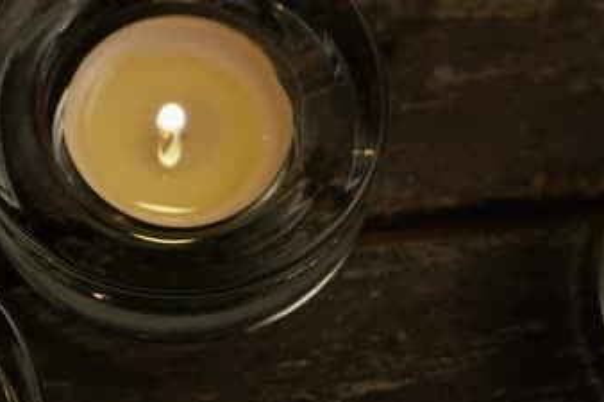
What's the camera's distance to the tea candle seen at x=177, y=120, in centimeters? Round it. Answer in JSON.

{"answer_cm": 34}

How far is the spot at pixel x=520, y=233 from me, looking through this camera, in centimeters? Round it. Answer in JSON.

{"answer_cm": 35}

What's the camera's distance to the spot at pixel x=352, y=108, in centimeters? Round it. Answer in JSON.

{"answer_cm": 34}

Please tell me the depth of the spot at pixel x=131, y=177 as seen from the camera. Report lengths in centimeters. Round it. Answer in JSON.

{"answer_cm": 34}

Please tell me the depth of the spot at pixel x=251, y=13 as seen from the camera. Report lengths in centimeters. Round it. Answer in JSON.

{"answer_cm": 34}

